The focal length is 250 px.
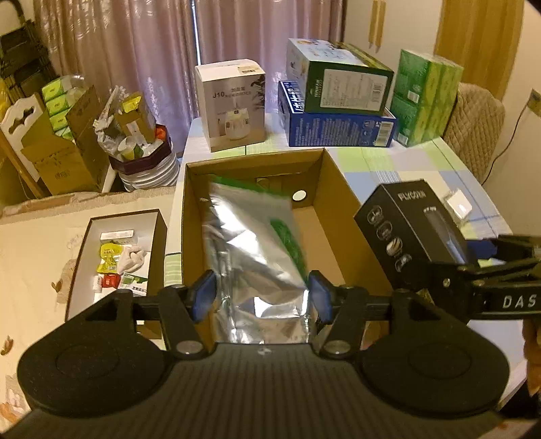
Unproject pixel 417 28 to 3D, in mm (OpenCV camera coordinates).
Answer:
(538, -651, 576)

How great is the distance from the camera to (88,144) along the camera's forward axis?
85.6 cm

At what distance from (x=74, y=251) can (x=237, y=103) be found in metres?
0.745

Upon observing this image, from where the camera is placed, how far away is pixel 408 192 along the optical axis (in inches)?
7.14

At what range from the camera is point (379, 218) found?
0.592 feet

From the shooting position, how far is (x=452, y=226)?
0.578ft

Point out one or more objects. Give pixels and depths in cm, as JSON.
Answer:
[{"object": "silver pouch", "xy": [253, 250], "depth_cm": 13.5}, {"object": "cardboard box", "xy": [334, 216], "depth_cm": 37.5}]

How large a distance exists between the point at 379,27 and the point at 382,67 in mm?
618

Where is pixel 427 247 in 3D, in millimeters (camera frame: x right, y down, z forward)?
(115, 24, 149)

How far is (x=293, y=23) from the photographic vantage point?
43.99 inches

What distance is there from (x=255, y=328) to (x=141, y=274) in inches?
24.16

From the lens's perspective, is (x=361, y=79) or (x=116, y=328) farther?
(x=361, y=79)

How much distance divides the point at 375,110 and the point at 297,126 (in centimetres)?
19.7

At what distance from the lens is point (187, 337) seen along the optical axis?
0.211 ft

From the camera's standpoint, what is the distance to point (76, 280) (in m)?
0.524

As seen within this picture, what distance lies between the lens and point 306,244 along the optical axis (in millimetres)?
410

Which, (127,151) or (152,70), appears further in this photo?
(152,70)

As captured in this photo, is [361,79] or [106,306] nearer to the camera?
[106,306]
